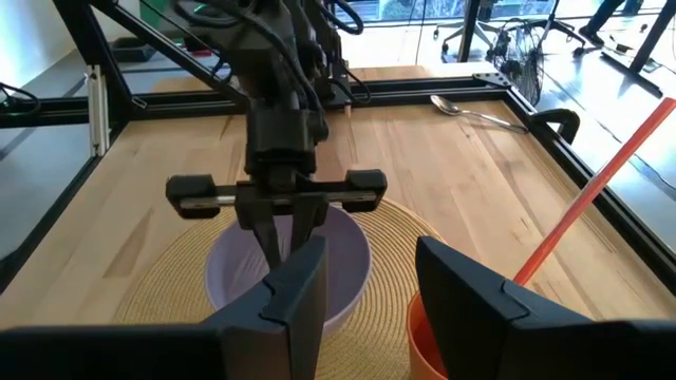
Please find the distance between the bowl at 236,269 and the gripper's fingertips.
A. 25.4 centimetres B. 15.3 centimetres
A. 25.4 centimetres
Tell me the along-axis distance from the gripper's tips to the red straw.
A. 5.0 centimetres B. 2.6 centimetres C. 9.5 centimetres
C. 9.5 centimetres
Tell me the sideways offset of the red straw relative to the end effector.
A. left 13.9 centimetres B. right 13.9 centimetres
B. right 13.9 centimetres
